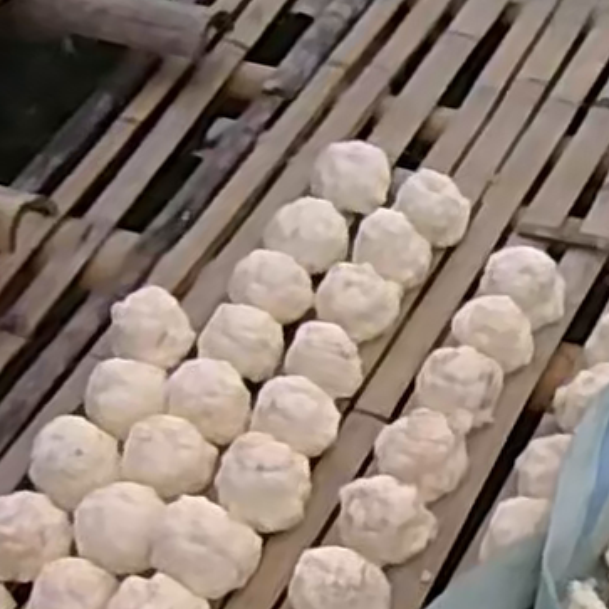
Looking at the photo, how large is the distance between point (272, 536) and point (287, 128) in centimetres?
52.7

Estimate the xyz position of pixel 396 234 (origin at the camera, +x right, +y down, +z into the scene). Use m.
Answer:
(0.086, -0.064, 1.088)

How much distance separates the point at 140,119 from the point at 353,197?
0.285 metres

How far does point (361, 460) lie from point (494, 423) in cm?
11.7

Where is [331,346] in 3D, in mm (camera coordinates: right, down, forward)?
(23, 36, 1003)

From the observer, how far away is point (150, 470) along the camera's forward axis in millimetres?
945

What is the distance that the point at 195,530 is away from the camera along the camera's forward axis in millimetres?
870

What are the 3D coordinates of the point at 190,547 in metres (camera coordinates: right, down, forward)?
(-0.085, 0.181, 0.865)

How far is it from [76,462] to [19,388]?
0.166 m

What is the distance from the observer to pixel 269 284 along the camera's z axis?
3.556 ft

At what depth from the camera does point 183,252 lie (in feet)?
3.924

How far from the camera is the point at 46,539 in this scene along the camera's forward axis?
3.027 ft

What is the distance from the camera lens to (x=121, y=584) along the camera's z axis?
0.873m

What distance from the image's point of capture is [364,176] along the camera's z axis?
3.877ft

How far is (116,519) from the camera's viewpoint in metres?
0.908

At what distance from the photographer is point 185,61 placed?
4.458ft

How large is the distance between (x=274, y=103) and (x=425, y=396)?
480 mm
